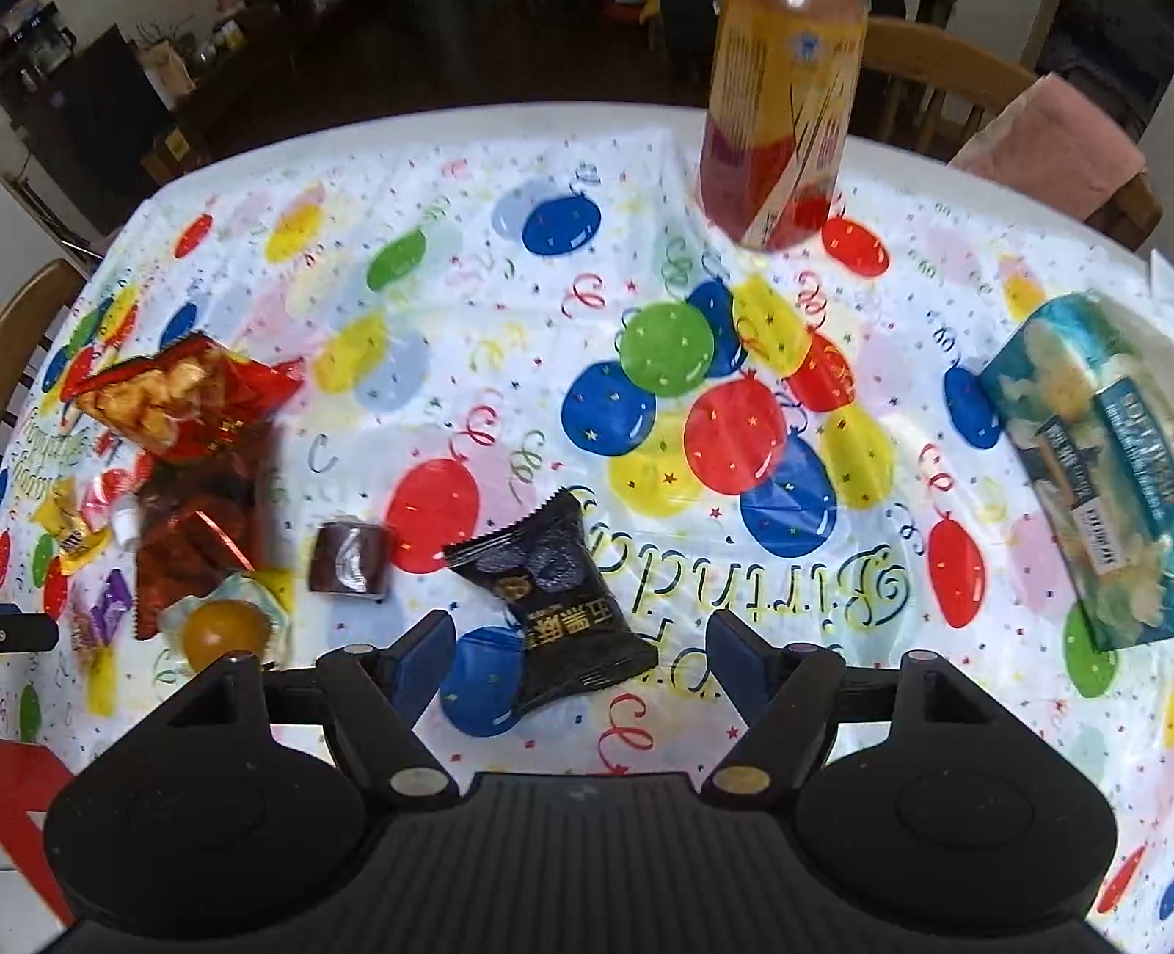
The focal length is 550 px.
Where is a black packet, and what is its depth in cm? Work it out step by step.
Position in the image: (536, 564)
Opposite edges: (508, 527), (590, 691)
Size in the image = sqrt((590 - 508)^2 + (691 - 527)^2) = 183 px
Actual size ≈ 6.6 cm
Depth = focal length * actual size / size in the image = 550 * 6.6 / 183 = 19.8 cm
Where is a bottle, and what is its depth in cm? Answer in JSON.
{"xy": [789, 57], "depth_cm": 15.4}
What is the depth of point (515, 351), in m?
0.25
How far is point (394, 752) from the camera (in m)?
0.06
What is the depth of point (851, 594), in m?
0.20
